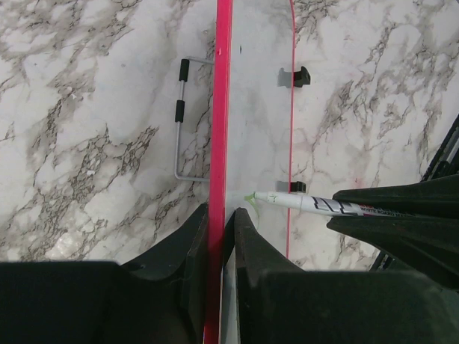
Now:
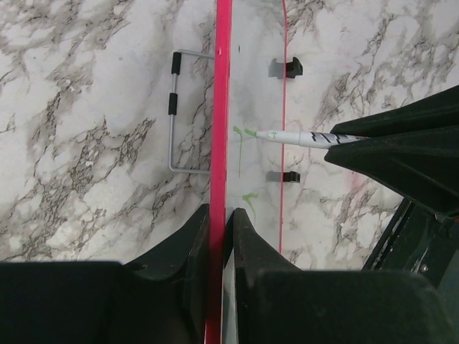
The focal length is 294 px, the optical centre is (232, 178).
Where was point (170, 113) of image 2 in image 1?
[176, 120]
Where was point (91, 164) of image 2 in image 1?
[92, 173]
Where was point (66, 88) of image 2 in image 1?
[67, 95]
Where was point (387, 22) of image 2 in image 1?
[389, 30]
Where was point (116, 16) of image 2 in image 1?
[120, 22]
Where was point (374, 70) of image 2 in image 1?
[377, 78]
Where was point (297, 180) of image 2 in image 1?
[303, 190]
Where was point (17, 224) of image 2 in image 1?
[15, 236]
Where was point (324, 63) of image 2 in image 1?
[328, 71]
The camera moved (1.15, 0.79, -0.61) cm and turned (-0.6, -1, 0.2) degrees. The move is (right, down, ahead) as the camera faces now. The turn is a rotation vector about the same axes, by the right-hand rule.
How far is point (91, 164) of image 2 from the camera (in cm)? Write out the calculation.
In image 1: (92, 173)
Lens distortion: small
With the camera's turn undone = (92, 173) rotated by (0.6, 1, -0.2) degrees = (98, 170)
Disparity in x = 98 − 91 = 7 px, too small to triangulate
Depth by eye ≈ 33.4 cm
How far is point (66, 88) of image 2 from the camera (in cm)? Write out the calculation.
In image 1: (67, 95)
Lens distortion: small
With the camera's turn undone = (67, 95) rotated by (0.6, 1, -0.2) degrees = (73, 93)
Disparity in x = 73 − 66 = 7 px, too small to triangulate
Depth by eye ≈ 32.7 cm
